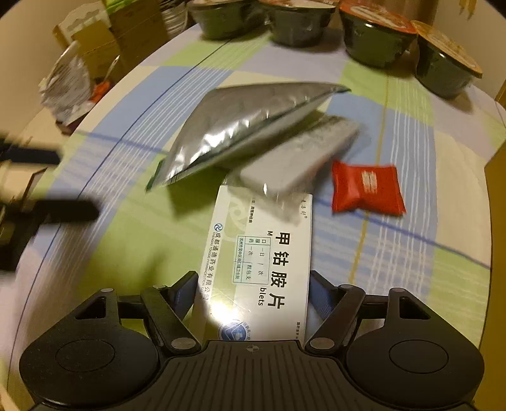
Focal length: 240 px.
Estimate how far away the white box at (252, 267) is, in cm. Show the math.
Actual span: about 6.1 cm
Edges: (202, 263), (309, 272)
Apparent span = sqrt((309 - 202)^2 + (272 - 263)^2) = 107 px
Depth = focal length * actual span / apparent span = 240 * 6.1 / 107 = 13.7 cm
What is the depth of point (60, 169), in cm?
24.2
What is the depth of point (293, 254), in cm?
13.1
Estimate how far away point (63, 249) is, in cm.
19.0
